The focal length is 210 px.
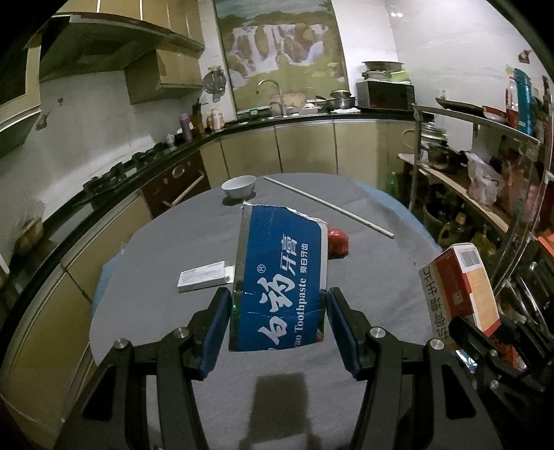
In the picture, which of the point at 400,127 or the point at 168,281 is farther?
the point at 400,127

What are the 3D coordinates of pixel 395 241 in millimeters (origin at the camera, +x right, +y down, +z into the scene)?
(251, 9, 397)

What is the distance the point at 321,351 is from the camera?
0.25m

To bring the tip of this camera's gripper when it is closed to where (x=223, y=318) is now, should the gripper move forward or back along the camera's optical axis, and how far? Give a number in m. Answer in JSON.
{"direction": "back", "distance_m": 0.033}

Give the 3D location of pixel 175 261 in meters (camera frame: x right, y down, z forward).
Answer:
(-0.242, 0.060, 0.466)

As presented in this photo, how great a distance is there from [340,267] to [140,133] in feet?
5.56

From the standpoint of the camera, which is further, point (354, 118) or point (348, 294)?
point (354, 118)

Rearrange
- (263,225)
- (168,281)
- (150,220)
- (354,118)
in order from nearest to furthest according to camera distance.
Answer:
(263,225) → (168,281) → (150,220) → (354,118)

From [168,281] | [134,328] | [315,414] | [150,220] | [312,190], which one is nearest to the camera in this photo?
[315,414]

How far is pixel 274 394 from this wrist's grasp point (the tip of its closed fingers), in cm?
18.2

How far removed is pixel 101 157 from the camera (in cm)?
91.6

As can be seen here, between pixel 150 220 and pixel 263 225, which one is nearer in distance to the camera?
pixel 263 225

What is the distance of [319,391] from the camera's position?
8.14 inches

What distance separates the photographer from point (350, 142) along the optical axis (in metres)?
1.38

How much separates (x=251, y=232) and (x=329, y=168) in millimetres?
1541

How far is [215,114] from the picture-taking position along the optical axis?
5.610 ft

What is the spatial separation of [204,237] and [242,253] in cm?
45.2

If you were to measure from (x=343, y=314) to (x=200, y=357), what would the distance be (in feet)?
0.21

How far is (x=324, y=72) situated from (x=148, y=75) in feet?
5.03

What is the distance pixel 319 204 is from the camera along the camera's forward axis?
1.887 feet

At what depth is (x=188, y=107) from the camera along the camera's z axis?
171.6 cm

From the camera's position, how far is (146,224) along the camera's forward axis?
67.1 centimetres

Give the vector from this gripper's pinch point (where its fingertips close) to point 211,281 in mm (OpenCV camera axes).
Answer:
(-122, 50, 252)

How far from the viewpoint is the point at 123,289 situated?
40.6 centimetres

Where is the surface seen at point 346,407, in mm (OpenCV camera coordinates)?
(83, 203, 181)

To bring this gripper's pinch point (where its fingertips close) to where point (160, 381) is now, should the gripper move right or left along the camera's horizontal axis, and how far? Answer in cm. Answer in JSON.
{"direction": "left", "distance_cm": 3.6}

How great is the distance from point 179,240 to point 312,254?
0.51 m
